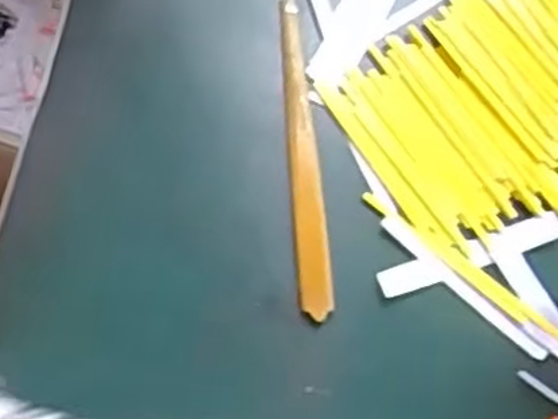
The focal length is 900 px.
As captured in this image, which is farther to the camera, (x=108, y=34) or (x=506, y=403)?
(x=108, y=34)

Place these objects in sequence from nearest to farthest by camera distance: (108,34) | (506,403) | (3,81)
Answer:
(506,403), (108,34), (3,81)

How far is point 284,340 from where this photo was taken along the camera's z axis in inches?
18.64

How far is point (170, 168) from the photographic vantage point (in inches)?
19.30

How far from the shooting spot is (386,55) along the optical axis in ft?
1.80

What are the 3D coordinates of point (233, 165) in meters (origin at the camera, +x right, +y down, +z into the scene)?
(-0.025, -0.024, 0.498)

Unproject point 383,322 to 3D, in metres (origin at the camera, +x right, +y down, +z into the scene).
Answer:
(0.055, 0.060, 0.481)

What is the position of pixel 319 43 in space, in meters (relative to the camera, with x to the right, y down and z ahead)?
(0.024, -0.100, 0.548)

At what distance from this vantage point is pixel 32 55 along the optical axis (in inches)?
44.11

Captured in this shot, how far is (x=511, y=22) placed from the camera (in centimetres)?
56.9

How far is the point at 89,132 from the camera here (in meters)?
0.49

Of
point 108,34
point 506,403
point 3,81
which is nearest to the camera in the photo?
point 506,403

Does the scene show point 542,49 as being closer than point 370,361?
No

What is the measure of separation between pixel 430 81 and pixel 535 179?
0.279 feet

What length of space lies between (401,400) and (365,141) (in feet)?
0.50

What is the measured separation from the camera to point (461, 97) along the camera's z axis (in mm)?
546

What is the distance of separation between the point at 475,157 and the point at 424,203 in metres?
0.04

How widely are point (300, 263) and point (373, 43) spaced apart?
0.502 feet

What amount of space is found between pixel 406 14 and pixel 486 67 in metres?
0.06

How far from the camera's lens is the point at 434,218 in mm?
506

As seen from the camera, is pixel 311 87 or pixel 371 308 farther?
pixel 311 87

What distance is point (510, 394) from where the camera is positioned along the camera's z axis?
0.47 m

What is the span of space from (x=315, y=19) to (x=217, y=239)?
160mm
